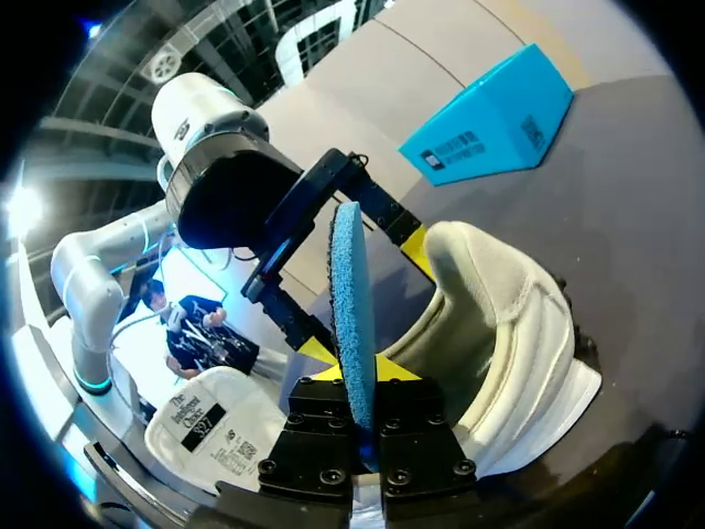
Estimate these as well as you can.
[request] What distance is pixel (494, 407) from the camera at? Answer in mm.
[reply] 61
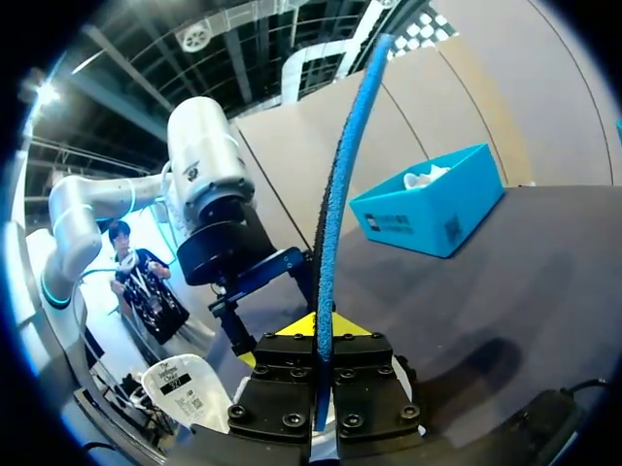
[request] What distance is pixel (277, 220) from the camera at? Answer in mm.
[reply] 1566
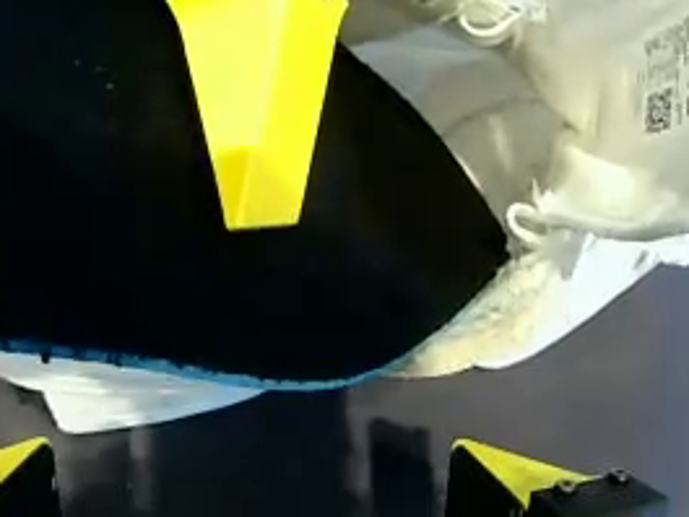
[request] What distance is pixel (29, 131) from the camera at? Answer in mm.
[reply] 44
